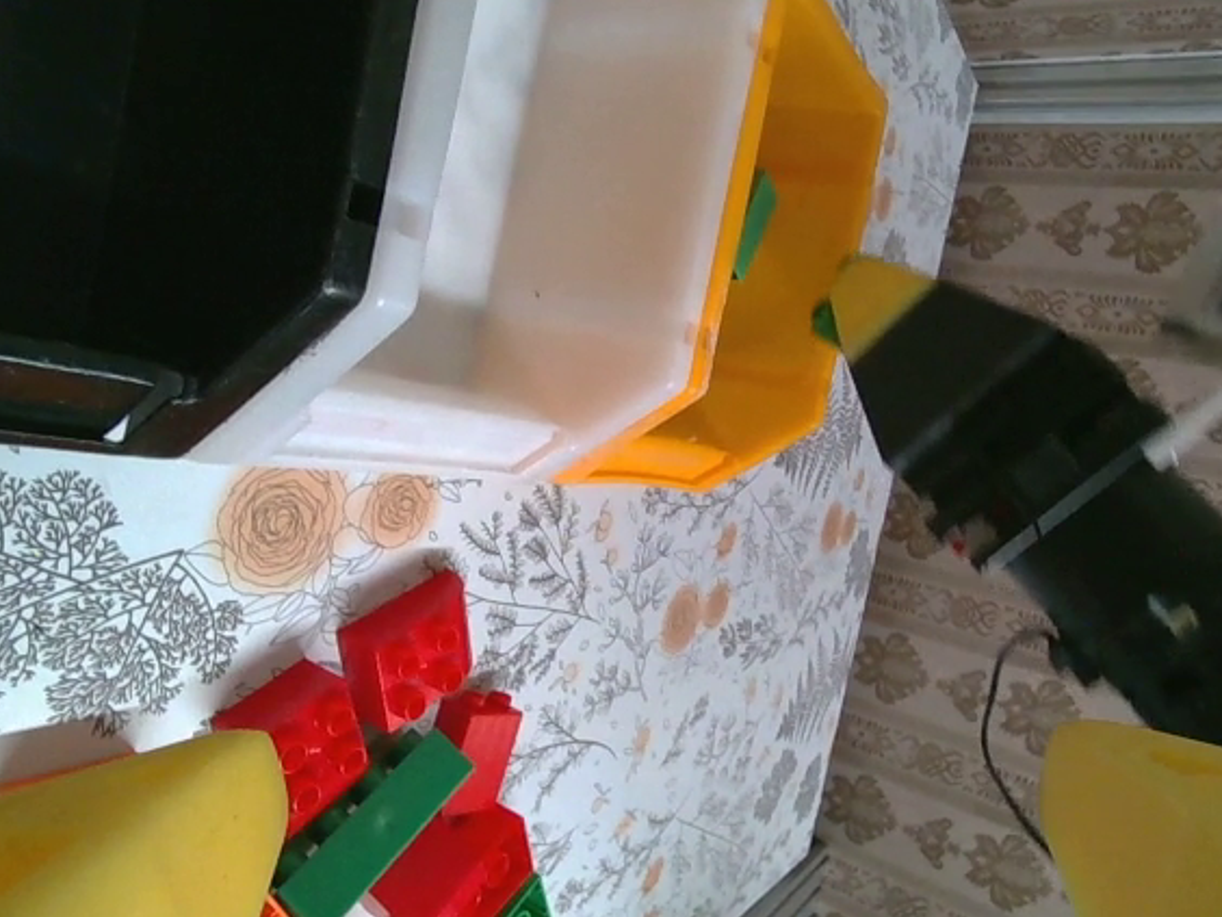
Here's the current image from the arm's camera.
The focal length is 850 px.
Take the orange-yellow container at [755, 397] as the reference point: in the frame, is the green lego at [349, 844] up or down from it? Down
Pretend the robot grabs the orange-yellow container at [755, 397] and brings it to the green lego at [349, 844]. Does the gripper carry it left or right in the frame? Left
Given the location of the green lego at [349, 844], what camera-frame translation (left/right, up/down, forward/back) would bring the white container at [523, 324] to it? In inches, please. Left 1.8 in, then down 6.2 in, then back 1.3 in
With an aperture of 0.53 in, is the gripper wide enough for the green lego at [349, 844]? Nope
